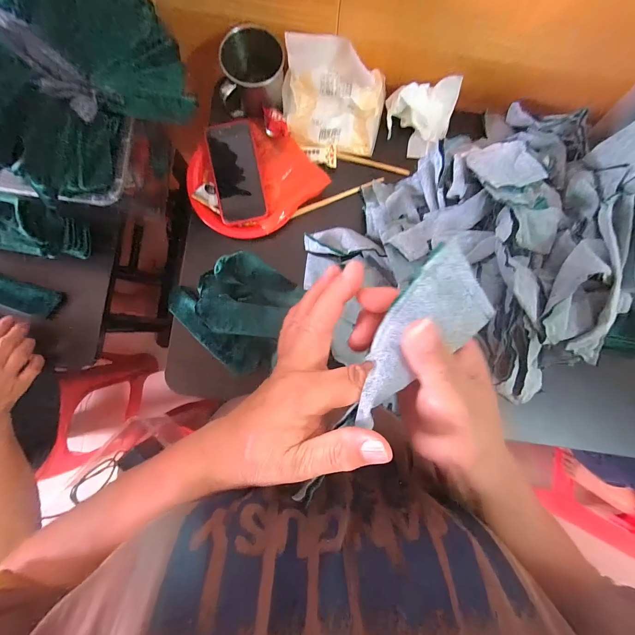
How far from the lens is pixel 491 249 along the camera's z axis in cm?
34.7

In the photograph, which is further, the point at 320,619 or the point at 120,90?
the point at 120,90

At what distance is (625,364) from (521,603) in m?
0.555

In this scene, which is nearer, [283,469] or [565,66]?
[283,469]

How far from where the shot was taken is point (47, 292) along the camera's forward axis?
437mm

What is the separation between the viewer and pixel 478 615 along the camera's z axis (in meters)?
0.153

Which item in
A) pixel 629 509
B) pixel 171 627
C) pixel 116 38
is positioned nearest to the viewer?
pixel 171 627

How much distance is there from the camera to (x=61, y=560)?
211mm

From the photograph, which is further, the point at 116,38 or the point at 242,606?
the point at 116,38

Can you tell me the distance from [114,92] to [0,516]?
1.794ft

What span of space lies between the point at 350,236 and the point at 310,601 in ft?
1.282

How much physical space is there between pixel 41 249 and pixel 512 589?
0.553 metres

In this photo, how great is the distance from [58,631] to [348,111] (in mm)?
539

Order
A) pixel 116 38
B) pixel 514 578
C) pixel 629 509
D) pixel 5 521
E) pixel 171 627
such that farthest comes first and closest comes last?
pixel 629 509 → pixel 5 521 → pixel 116 38 → pixel 514 578 → pixel 171 627

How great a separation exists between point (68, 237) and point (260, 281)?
0.862ft

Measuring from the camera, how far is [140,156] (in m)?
0.555

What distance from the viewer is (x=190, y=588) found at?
14.8cm

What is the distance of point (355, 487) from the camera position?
8.60 inches

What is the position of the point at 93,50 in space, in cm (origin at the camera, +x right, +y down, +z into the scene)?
(-19.3, -23.0, 26.4)

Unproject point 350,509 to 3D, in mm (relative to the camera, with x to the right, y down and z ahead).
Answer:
(22, 127, 203)

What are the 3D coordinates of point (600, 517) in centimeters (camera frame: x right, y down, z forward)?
(95.0, 67.0, 102.5)

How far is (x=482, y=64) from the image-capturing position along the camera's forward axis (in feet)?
1.514

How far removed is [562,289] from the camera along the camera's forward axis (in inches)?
13.06
